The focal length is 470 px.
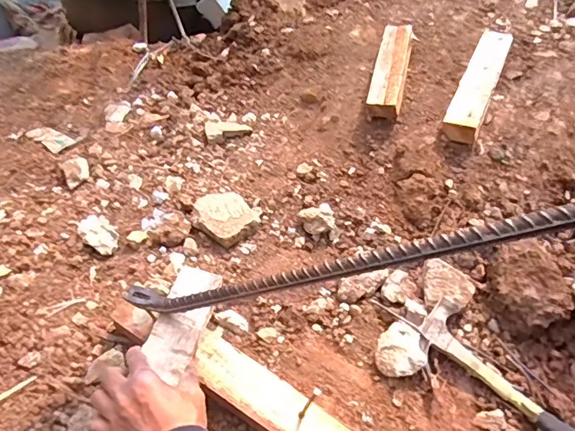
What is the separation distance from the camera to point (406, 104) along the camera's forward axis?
90.2cm

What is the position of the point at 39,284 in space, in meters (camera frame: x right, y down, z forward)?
(-0.351, 0.098, 0.665)

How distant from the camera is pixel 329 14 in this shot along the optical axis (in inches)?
42.59

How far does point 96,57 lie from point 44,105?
0.253 metres

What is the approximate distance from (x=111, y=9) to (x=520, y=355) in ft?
4.949

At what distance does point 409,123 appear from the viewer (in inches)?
34.12

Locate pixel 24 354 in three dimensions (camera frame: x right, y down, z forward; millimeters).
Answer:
(-331, 175, 592)

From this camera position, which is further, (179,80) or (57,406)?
(179,80)

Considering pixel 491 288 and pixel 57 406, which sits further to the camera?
pixel 491 288

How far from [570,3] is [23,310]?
1.214 meters

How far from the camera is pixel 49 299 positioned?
651mm

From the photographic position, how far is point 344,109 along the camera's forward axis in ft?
3.013

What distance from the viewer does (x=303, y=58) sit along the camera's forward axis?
1025 millimetres

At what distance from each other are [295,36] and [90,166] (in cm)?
51.5

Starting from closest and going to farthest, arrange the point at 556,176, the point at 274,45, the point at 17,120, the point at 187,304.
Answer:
the point at 187,304
the point at 556,176
the point at 17,120
the point at 274,45

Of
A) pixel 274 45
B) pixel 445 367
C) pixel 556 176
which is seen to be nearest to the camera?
pixel 445 367

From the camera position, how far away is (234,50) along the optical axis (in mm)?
1101

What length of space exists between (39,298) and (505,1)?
1.129 m

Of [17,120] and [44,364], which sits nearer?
[44,364]

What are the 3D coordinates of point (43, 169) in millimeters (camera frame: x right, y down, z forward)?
(-438, -82, 844)

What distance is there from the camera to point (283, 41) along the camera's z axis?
106.5cm

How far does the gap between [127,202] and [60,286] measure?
185 millimetres

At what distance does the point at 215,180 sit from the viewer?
85.2cm
